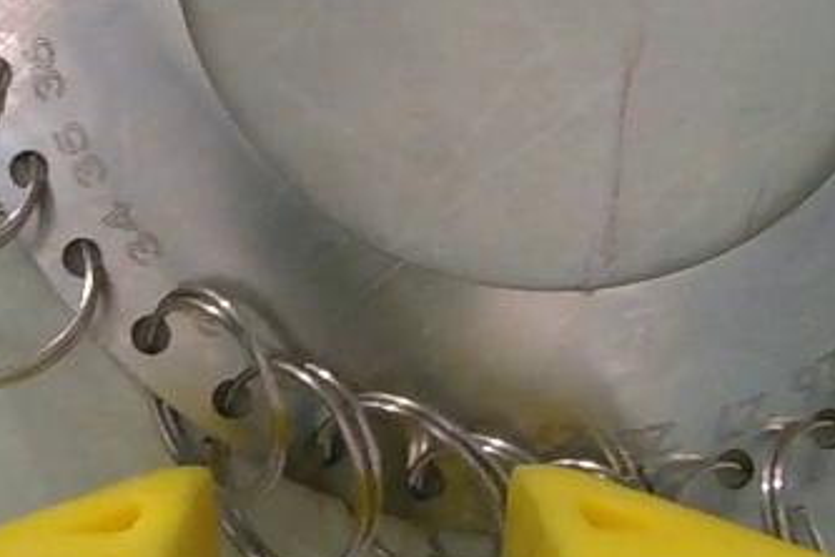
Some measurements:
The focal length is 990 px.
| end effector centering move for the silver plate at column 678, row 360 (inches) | 1.4 right, 0.1 up |
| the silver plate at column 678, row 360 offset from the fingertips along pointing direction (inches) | 0.8 |
